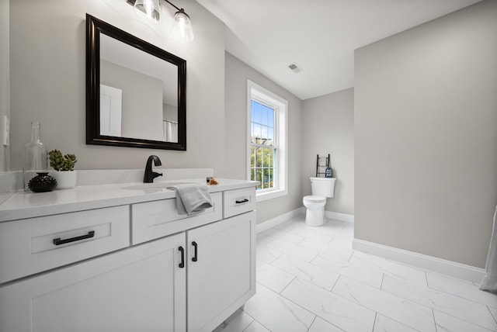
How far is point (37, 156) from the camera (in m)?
0.90
